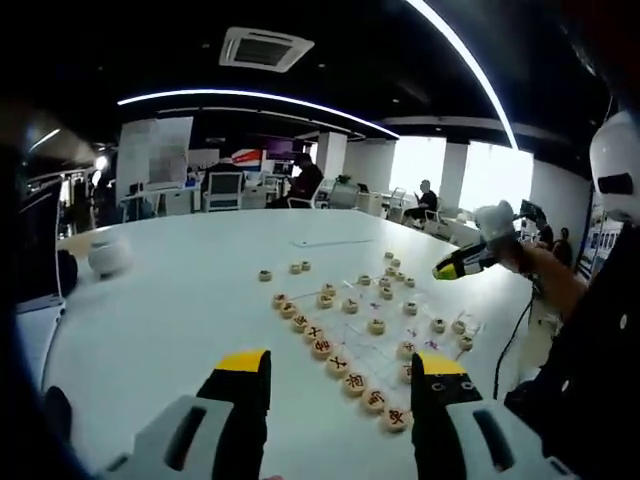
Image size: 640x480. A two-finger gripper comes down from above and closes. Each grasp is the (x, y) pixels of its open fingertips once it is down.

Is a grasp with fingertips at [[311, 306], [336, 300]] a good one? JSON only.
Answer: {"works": true}

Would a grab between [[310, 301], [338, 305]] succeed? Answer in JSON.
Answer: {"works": true}

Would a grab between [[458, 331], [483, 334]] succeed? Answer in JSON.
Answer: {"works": false, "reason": "misses"}

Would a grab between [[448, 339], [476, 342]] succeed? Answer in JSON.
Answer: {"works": true}

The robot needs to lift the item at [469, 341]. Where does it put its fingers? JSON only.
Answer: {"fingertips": [[452, 341], [474, 342]]}

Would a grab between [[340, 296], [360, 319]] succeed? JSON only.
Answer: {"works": true}

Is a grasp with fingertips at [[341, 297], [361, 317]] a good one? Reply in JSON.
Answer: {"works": true}

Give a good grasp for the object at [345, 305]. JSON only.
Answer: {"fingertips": [[336, 304], [363, 309]]}

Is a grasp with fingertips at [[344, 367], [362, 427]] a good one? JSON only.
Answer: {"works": false, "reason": "blocked"}

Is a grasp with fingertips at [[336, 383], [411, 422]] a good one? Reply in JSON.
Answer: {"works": true}

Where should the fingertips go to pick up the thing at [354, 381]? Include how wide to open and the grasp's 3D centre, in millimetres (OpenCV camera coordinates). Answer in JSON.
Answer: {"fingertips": [[356, 416], [388, 392]], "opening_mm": 47, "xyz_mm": [38, 146, 174]}

